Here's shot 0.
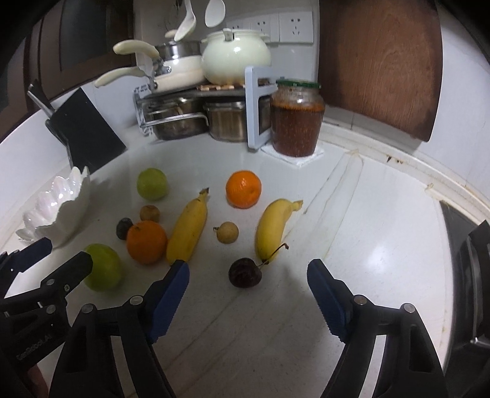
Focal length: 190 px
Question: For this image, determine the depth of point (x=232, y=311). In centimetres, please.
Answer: approx. 14.7 centimeters

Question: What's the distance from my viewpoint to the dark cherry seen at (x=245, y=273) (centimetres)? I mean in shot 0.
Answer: approx. 15.2 centimeters

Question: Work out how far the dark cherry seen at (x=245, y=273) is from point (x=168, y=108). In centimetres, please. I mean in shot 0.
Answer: approx. 43.3 centimeters

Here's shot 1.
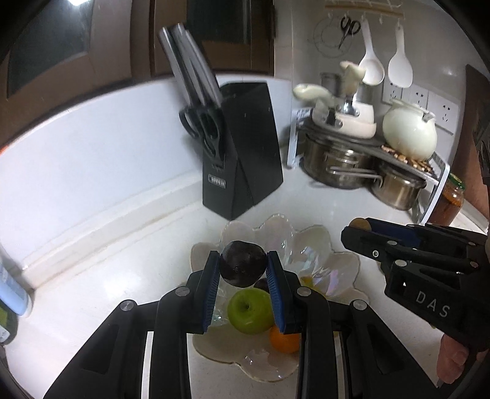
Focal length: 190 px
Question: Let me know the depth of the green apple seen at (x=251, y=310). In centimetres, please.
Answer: approx. 16.0 centimeters

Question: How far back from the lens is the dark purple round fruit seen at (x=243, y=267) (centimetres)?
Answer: approx. 10.6 centimeters

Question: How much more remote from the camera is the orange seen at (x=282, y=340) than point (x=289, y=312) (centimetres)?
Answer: approx. 7.2 centimeters

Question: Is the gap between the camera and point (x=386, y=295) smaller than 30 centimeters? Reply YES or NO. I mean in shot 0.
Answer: YES

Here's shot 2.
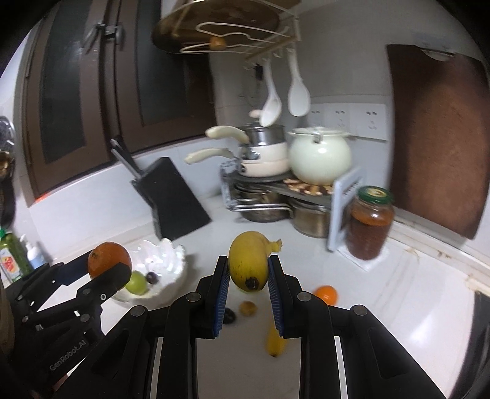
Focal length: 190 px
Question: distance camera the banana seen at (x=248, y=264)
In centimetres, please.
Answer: approx. 10.6 centimeters

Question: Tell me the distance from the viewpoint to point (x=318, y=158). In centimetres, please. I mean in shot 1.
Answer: approx. 41.7 centimeters

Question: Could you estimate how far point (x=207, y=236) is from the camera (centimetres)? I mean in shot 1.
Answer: approx. 31.1 centimeters

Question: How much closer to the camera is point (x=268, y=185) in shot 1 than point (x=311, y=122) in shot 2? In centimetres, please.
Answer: 12.0 centimeters

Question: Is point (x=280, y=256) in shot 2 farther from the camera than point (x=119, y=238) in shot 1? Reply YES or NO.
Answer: YES

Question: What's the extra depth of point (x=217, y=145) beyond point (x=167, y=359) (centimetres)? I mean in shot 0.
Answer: approx. 29.2 centimeters

